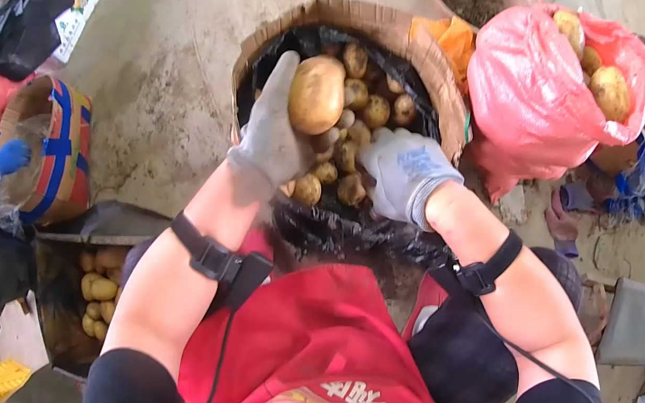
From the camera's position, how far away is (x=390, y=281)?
77.5 cm

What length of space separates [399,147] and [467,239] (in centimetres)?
12.1

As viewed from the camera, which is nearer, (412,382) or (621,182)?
(412,382)

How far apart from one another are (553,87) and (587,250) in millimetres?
677

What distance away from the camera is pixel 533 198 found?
763mm

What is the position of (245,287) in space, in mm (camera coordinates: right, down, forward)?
(-85, 91, 336)

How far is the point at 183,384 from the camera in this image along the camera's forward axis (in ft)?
1.212

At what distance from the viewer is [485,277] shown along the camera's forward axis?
11.42 inches

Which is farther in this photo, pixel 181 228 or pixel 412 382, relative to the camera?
pixel 412 382

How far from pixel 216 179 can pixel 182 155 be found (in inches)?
24.99

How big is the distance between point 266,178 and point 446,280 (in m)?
0.231

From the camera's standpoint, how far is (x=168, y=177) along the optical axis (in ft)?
2.825

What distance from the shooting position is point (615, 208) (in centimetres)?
73.2

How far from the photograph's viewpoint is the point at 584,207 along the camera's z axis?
70.8cm

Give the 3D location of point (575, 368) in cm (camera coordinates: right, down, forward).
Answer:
(23.6, 16.1, 20.8)

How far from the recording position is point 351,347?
1.436ft

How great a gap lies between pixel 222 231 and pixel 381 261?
0.536 m

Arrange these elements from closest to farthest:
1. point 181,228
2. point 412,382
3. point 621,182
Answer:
point 181,228 < point 412,382 < point 621,182

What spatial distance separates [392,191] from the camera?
332 millimetres

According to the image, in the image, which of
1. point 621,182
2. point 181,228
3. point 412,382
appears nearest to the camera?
point 181,228

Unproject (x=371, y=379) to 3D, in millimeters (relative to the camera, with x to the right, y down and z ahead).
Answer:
(58, 235, 380)

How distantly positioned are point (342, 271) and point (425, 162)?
35.2cm
